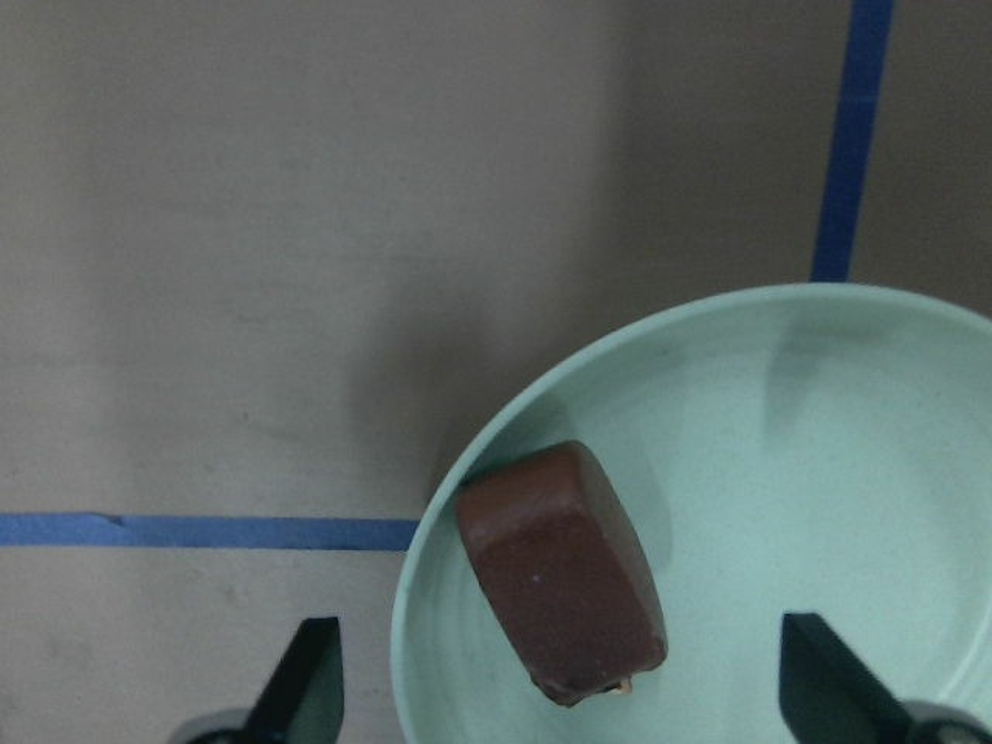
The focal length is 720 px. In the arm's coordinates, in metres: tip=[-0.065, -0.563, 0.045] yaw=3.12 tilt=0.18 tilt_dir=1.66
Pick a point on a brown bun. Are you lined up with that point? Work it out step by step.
Brown bun: at (563, 572)
Going straight down, the gripper lands at: (554, 626)
Error right in the picture ≈ 0.002 m
Error up in the picture ≈ 0.015 m
Picture right, in the arm's axes = (cos(yaw), sin(yaw)) = (cos(3.12), sin(3.12)) = (-1.000, 0.022)
Picture up, in the arm's axes = (-sin(yaw), cos(yaw)) = (-0.022, -1.000)
Move = error right × picture right + error up × picture up = 0.002 × (-1.000, 0.022) + 0.015 × (-0.022, -1.000) = (-0.002, -0.015) m
Target = tip + move = (-0.065, -0.563) + (-0.002, -0.015) = (-0.067, -0.578) m
Distance to move = √((-0.002)² + (-0.015)²) = 0.015 m
Lined up (within 0.02 m)? 0.015 < 0.02, so yes
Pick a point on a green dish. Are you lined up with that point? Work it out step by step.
Green dish: at (806, 467)
Going straight down, the gripper lands at: (554, 626)
Error right in the picture ≈ 0.074 m
Error up in the picture ≈ 0.020 m
Picture right, in the arm's axes = (cos(yaw), sin(yaw)) = (cos(3.12), sin(3.12)) = (-1.000, 0.022)
Picture up, in the arm's axes = (-sin(yaw), cos(yaw)) = (-0.022, -1.000)
Move = error right × picture right + error up × picture up = 0.074 × (-1.000, 0.022) + 0.020 × (-0.022, -1.000) = (-0.074, -0.018) m
Target = tip + move = (-0.065, -0.563) + (-0.074, -0.018) = (-0.139, -0.581) m
Distance to move = √((-0.074)² + (-0.018)²) = 0.076 m
Lined up (within 0.02 m)? 0.076 ≥ 0.02, so no
